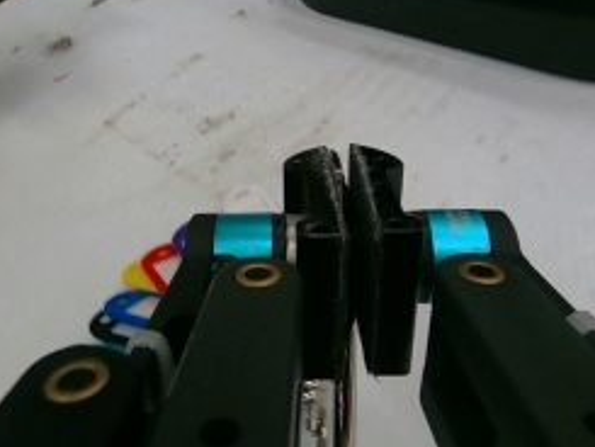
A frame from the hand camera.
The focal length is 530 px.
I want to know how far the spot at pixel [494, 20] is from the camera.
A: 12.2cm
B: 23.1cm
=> B
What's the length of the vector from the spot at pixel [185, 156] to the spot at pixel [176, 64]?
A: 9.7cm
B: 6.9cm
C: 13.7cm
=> A
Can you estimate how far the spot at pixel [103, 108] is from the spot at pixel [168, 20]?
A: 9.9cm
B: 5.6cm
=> A
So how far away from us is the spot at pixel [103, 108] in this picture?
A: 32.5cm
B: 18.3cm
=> A
